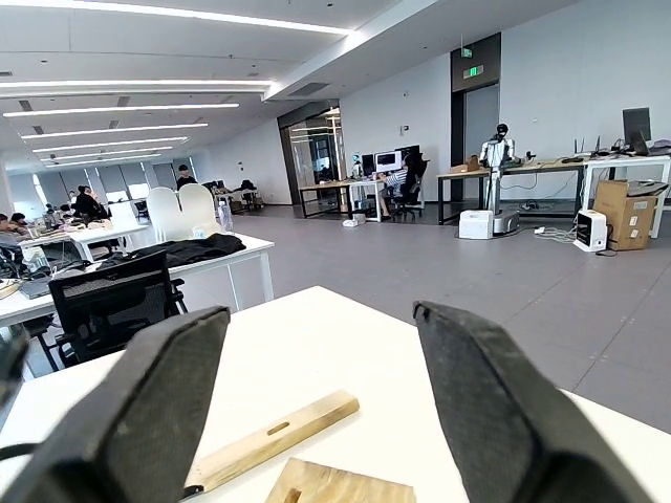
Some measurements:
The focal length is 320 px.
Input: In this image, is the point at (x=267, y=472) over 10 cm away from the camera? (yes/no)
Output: Yes.
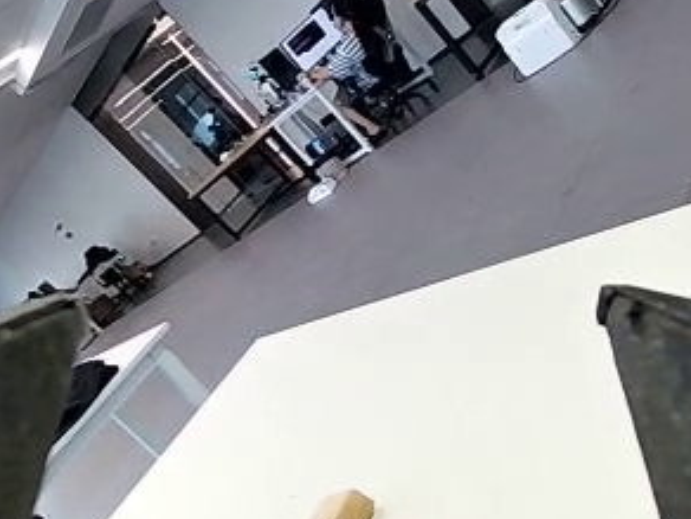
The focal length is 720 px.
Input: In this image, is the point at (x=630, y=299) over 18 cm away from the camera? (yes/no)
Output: No.
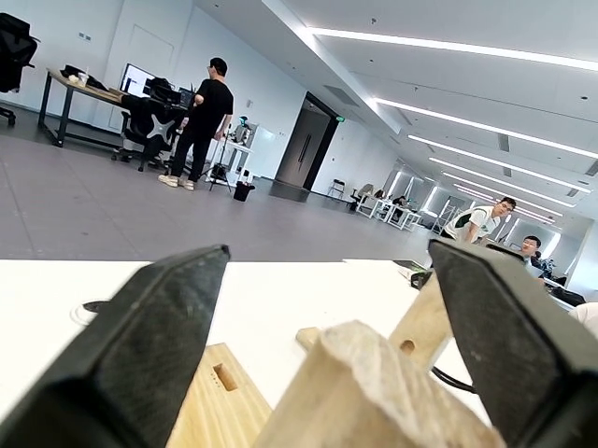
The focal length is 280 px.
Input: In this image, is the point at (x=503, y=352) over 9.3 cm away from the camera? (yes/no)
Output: No.
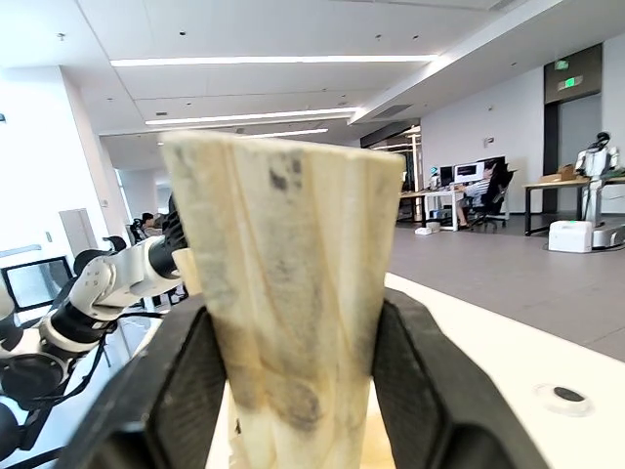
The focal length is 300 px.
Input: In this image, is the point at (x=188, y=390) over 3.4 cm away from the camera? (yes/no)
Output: Yes.
